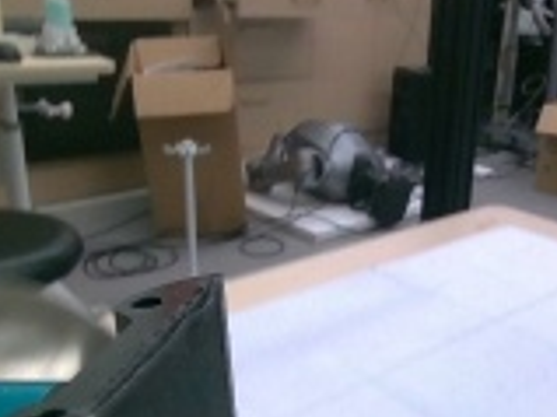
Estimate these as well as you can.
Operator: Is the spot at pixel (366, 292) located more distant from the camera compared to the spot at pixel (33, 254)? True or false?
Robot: False
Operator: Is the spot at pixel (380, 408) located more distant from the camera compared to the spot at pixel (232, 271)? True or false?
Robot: False
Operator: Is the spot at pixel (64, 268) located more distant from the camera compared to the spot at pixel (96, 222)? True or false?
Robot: False
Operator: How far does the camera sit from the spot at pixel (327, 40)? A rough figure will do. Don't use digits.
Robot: Three hundred twenty-eight centimetres
